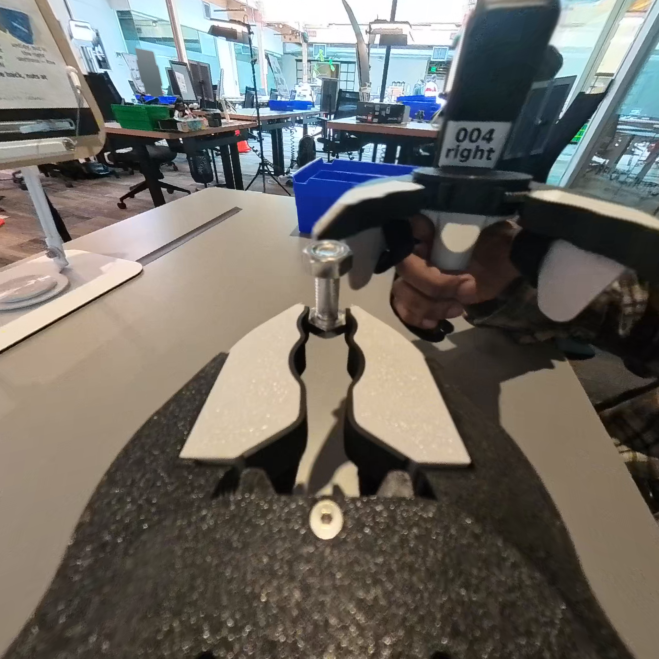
Checking point <138, 194> against point <355, 501>, the farther from the camera turns out to be point <138, 194>.
Seen from the camera, point <435, 428> lies at a depth of 71 mm.
Comparing how far point <123, 286> and point <529, 404> are from the camera, the farther is point <123, 286>.
